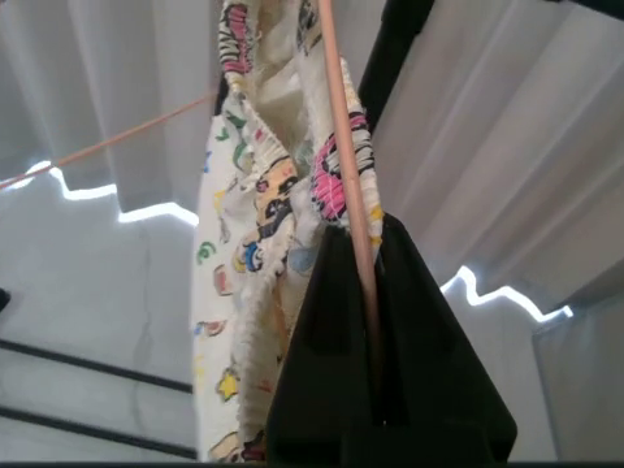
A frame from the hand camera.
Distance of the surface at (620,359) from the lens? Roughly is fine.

44 inches.

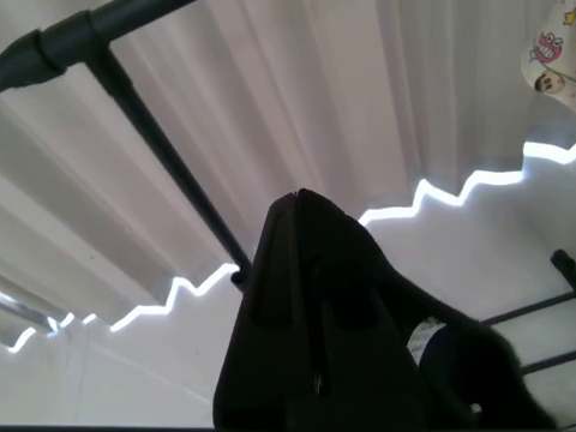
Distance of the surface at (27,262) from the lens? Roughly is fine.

46 inches.

